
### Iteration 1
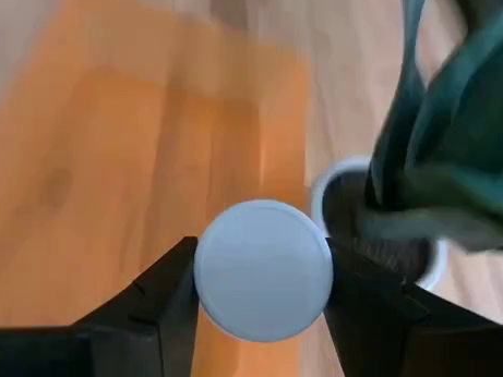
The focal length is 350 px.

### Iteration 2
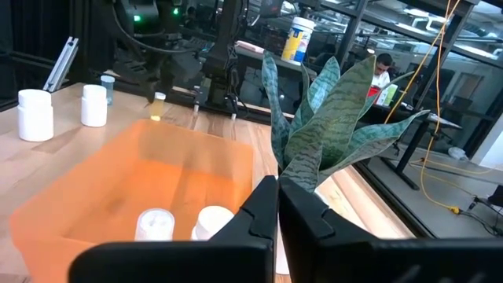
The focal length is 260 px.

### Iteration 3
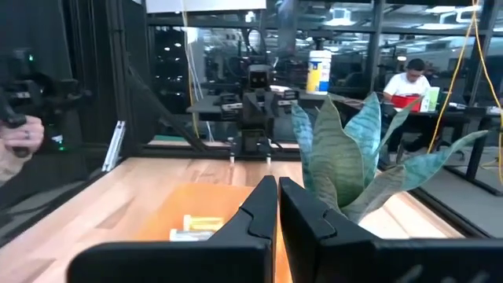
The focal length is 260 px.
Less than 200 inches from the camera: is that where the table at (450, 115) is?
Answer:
yes
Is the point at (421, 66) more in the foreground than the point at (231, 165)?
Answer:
no
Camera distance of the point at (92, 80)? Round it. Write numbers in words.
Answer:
eighty inches
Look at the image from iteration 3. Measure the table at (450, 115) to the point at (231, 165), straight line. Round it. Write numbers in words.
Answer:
eighty-six inches
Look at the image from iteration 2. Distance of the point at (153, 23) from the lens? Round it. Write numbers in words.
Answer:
seventeen inches
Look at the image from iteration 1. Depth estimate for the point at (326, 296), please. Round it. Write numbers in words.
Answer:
three inches
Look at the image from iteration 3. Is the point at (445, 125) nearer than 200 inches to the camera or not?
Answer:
yes
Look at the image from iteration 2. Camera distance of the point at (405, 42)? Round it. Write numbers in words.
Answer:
one hundred twenty-nine inches
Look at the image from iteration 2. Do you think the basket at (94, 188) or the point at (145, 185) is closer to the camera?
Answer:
the basket at (94, 188)
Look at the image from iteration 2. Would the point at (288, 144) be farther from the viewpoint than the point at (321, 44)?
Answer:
no
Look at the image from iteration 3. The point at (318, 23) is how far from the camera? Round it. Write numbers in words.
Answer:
one hundred twenty-one inches
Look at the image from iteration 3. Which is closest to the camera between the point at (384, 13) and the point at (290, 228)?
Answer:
the point at (290, 228)
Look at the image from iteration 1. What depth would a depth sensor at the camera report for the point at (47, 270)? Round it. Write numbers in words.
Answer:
eight inches
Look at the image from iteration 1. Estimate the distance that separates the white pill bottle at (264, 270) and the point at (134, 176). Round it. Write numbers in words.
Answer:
eight inches
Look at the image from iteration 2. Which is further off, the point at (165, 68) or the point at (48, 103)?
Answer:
the point at (165, 68)
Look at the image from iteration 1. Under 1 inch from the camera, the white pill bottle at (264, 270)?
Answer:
no
